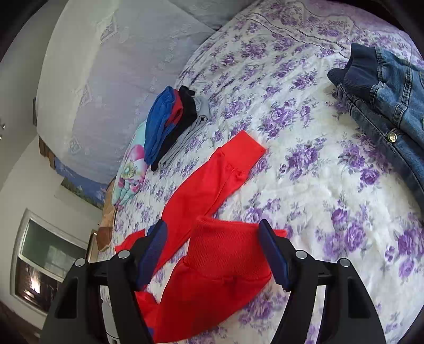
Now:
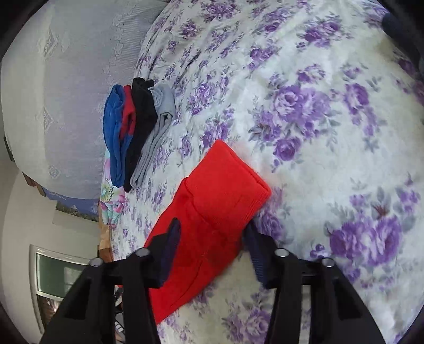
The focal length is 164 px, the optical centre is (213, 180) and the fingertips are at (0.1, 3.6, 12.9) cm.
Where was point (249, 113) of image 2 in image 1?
[259, 119]
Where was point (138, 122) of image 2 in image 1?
[183, 117]
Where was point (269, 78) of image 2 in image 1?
[272, 104]
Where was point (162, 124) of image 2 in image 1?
[198, 123]
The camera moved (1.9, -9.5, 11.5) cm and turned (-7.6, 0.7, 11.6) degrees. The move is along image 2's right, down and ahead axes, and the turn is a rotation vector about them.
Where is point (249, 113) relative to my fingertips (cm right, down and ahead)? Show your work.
Match in image 1: (259, 119)
Lens distortion: too large to triangulate
Depth: about 13.0 cm
Right of the camera: about 3.1 cm
Down from the camera: about -5.7 cm
Offset = (right, down, depth) - fingertips = (3.1, -5.7, 13.0) - (0.1, 3.6, 12.9) = (3.0, -9.3, 0.1) cm
If I closed now, would that point be between the fingertips? no
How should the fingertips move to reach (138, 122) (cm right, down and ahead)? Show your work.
Match in image 1: (183, 117)
Lens distortion: too large to triangulate
Depth: about 28.7 cm
Right of the camera: about -14.9 cm
Down from the camera: about -11.5 cm
Offset = (right, down, depth) - fingertips = (-14.9, -11.5, 28.7) - (0.1, 3.6, 12.9) = (-15.0, -15.1, 15.8) cm
If I closed now, would that point be between the fingertips? no
